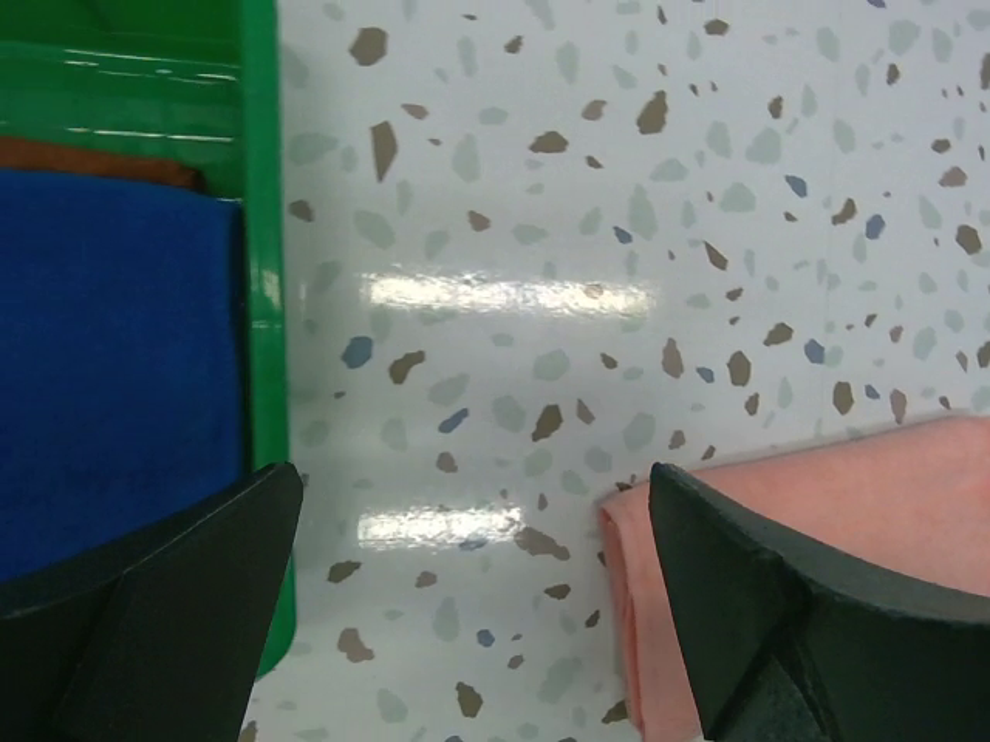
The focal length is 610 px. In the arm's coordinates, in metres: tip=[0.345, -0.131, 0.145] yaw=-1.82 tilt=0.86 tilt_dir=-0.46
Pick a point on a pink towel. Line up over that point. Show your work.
Pink towel: at (899, 498)
Spot straight below the gripper: (413, 426)
Gap right in the image ~ 0.258 m
Gap up in the image ~ -0.043 m
Image right, in the arm's axes = (cos(yaw), sin(yaw)) = (cos(-1.82), sin(-1.82)) = (-0.247, -0.969)
Image up, in the arm's axes = (-sin(yaw), cos(yaw)) = (0.969, -0.247)
Move = gap right * image right + gap up * image up = 0.258 * (-0.247, -0.969) + (-0.043) * (0.969, -0.247) = (-0.105, -0.239) m
New position = tip + move = (0.345, -0.131) + (-0.105, -0.239) = (0.240, -0.370) m
Length of the move = sqrt((-0.105)**2 + (-0.239)**2) = 0.261 m
Already lined up (within 0.02 m)? 0.261 >= 0.02, so no
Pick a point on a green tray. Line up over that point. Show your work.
Green tray: at (163, 78)
Spot straight below the gripper: (413, 426)
Gap right in the image ~ -0.103 m
Gap up in the image ~ 0.143 m
Image right, in the arm's axes = (cos(yaw), sin(yaw)) = (cos(-1.82), sin(-1.82)) = (-0.247, -0.969)
Image up, in the arm's axes = (-sin(yaw), cos(yaw)) = (0.969, -0.247)
Move = gap right * image right + gap up * image up = -0.103 * (-0.247, -0.969) + 0.143 * (0.969, -0.247) = (0.164, 0.064) m
New position = tip + move = (0.345, -0.131) + (0.164, 0.064) = (0.509, -0.067) m
Length of the move = sqrt(0.164**2 + 0.064**2) = 0.176 m
Already lined up (within 0.02 m)? 0.176 >= 0.02, so no
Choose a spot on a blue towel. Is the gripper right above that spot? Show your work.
Blue towel: at (121, 390)
Spot straight below the gripper: (413, 426)
Gap right in the image ~ -0.109 m
Gap up in the image ~ 0.018 m
Image right, in the arm's axes = (cos(yaw), sin(yaw)) = (cos(-1.82), sin(-1.82)) = (-0.247, -0.969)
Image up, in the arm's axes = (-sin(yaw), cos(yaw)) = (0.969, -0.247)
Move = gap right * image right + gap up * image up = -0.109 * (-0.247, -0.969) + 0.018 * (0.969, -0.247) = (0.044, 0.101) m
New position = tip + move = (0.345, -0.131) + (0.044, 0.101) = (0.389, -0.030) m
Length of the move = sqrt(0.044**2 + 0.101**2) = 0.110 m
Lined up (within 0.02 m)? 0.110 >= 0.02, so no
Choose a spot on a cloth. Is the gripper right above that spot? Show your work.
Cloth: at (166, 169)
Spot straight below the gripper: (413, 426)
Gap right in the image ~ -0.097 m
Gap up in the image ~ 0.101 m
Image right, in the arm's axes = (cos(yaw), sin(yaw)) = (cos(-1.82), sin(-1.82)) = (-0.247, -0.969)
Image up, in the arm's axes = (-sin(yaw), cos(yaw)) = (0.969, -0.247)
Move = gap right * image right + gap up * image up = -0.097 * (-0.247, -0.969) + 0.101 * (0.969, -0.247) = (0.122, 0.069) m
New position = tip + move = (0.345, -0.131) + (0.122, 0.069) = (0.467, -0.062) m
Length of the move = sqrt(0.122**2 + 0.069**2) = 0.140 m
Lined up (within 0.02 m)? 0.140 >= 0.02, so no
